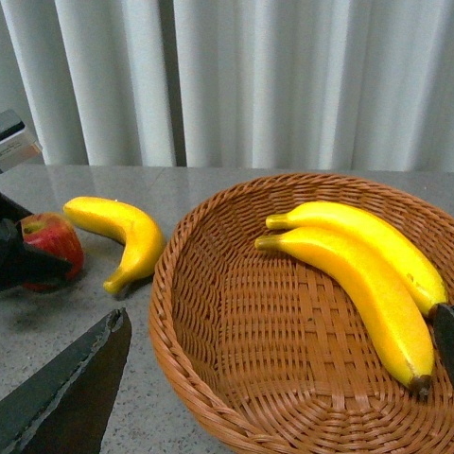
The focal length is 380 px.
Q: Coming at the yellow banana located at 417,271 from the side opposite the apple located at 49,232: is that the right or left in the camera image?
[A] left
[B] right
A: B
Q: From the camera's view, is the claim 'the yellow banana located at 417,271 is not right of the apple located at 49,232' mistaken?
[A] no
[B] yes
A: B
